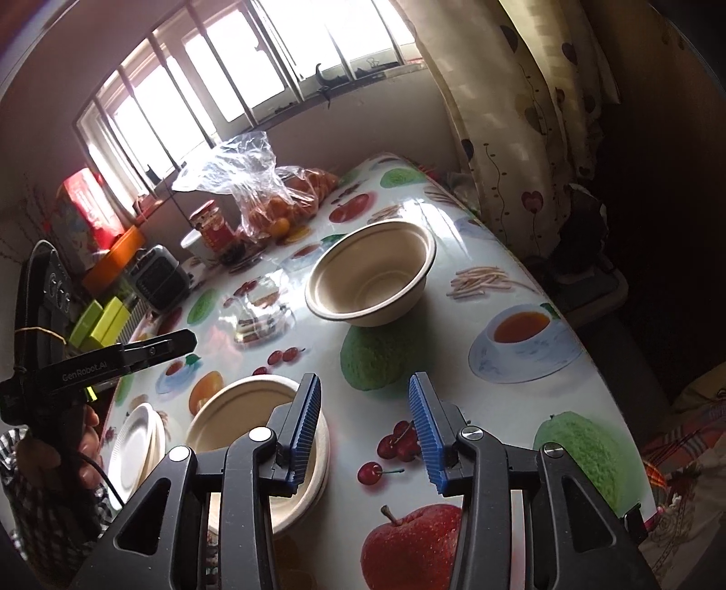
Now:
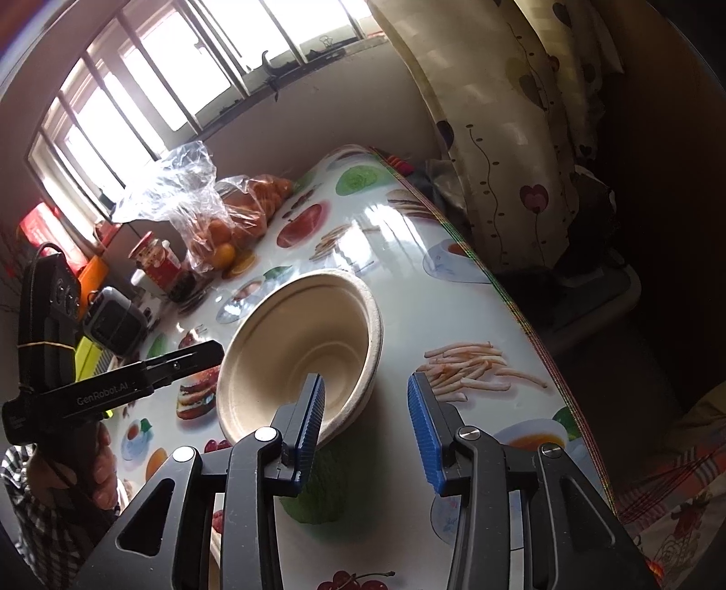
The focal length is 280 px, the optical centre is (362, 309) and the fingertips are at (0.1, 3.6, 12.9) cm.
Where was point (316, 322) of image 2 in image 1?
[380, 256]
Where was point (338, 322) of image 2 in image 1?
[396, 258]
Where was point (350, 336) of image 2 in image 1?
[404, 266]
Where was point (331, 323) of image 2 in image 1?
[390, 259]
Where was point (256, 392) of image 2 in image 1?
[333, 303]
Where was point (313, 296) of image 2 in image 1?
[379, 238]
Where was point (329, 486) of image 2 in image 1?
[392, 359]
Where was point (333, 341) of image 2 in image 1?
[390, 271]
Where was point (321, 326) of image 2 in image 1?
[382, 261]
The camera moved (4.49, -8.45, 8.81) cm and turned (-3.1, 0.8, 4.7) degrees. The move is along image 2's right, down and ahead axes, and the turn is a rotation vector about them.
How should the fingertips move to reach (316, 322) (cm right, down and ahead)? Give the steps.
Match in image 1: (380, 256)
Lens distortion: small
Without the rotation = (380, 256) rotated by (3.1, -0.8, -4.7) degrees = (371, 239)
Parallax in y = 239 − 322 = -83 px
Pixels from centre = 239 − 309 = -70 px
Depth = (focal length × move down − pixels from centre × move ahead) ÷ parallax = (280 × (-8.45) − (-70) × 8.81) ÷ (-83) = (-2366 − (-616.7)) ÷ (-83) = -1749.3 ÷ (-83) = 21.1 cm
Right of the camera = (x − centre x) × depth ÷ focal length = (316 − 362) × 21.1 ÷ 280 = -3.5 cm
Down from the camera = (y − centre y) × depth ÷ focal length = (322 − 309) × 21.1 ÷ 280 = 1.0 cm
From the fingertips = (right, down, depth) − fingertips = (-3.5, 1.0, 21.1) − (0.1, 3.6, 12.9) = (-3.6, -2.6, 8.2) cm
Between the fingers? no
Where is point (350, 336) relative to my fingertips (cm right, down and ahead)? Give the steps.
Match in image 1: (404, 266)
Lens distortion: small
Without the rotation = (404, 266) rotated by (3.1, -0.8, -4.7) degrees = (396, 247)
Parallax in y = 247 − 336 = -89 px
Pixels from centre = 247 − 309 = -62 px
Depth = (focal length × move down − pixels from centre × move ahead) ÷ parallax = (280 × (-8.45) − (-62) × 8.81) ÷ (-89) = (-2366 − (-546.22)) ÷ (-89) = -1819.78 ÷ (-89) = 20.4 cm
Right of the camera = (x − centre x) × depth ÷ focal length = (350 − 362) × 20.4 ÷ 280 = -0.9 cm
Down from the camera = (y − centre y) × depth ÷ focal length = (336 − 309) × 20.4 ÷ 280 = 2.0 cm
From the fingertips = (right, down, depth) − fingertips = (-0.9, 2.0, 20.4) − (0.1, 3.6, 12.9) = (-1.0, -1.6, 7.5) cm
Between the fingers? no
